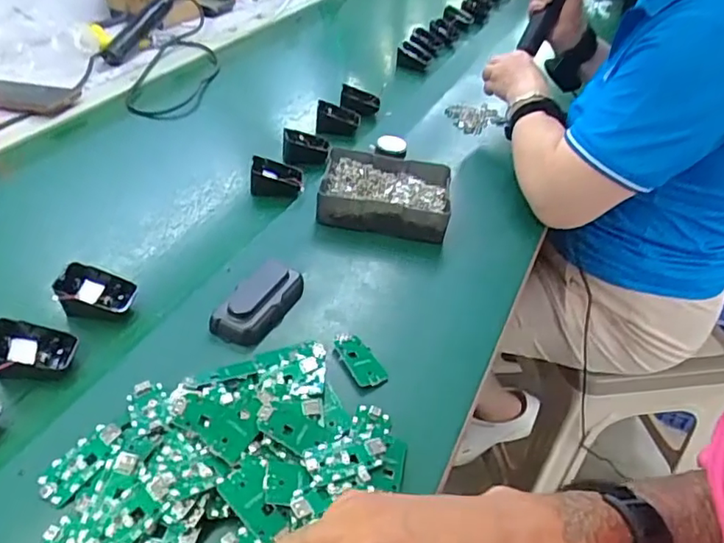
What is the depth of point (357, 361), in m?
0.542
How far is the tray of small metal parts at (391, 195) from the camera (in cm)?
73.4
